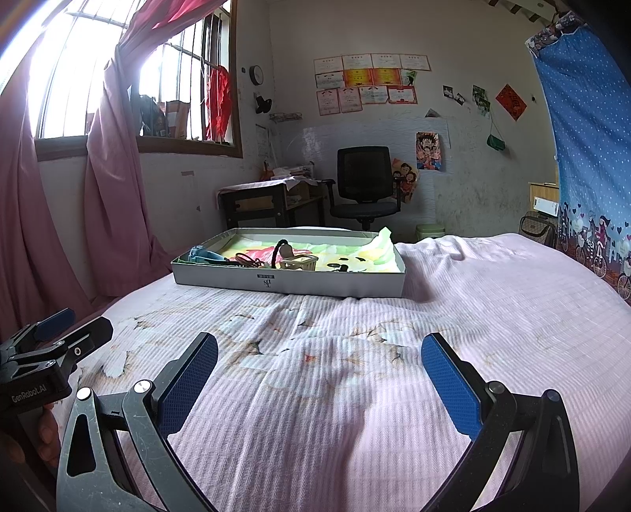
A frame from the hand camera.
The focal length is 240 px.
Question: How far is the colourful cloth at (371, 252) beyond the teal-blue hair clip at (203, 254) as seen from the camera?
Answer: 104 mm

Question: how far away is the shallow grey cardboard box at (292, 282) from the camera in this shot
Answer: 309 mm

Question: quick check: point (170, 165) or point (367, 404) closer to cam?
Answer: Point (367, 404)

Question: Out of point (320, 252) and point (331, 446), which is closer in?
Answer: Point (331, 446)

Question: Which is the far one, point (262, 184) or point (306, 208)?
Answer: Point (306, 208)

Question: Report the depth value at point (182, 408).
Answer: 65 mm

